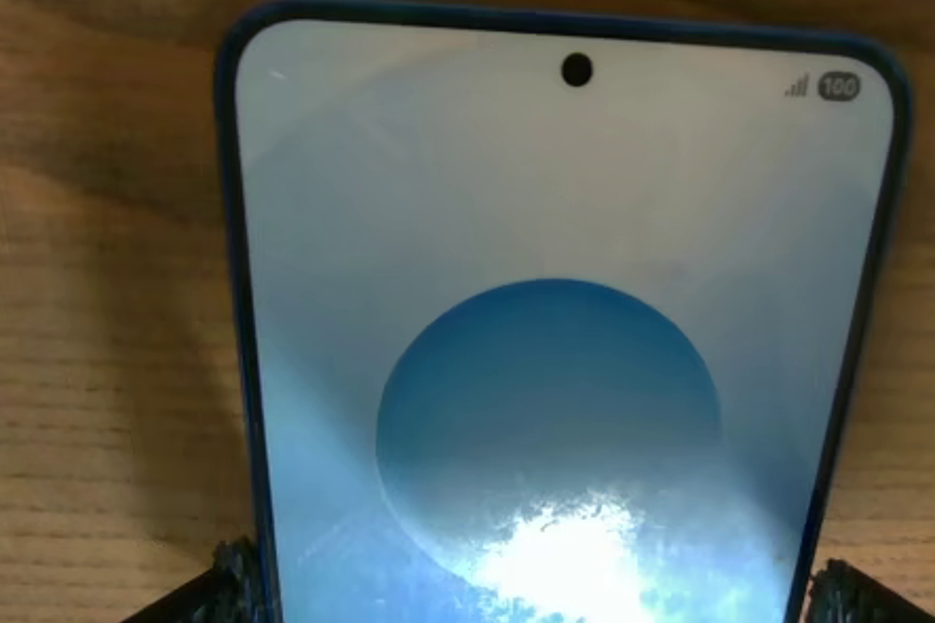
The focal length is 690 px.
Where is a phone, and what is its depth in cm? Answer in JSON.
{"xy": [562, 203], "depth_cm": 8.1}
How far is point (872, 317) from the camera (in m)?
0.09
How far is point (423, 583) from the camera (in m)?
0.10
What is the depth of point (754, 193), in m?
0.08
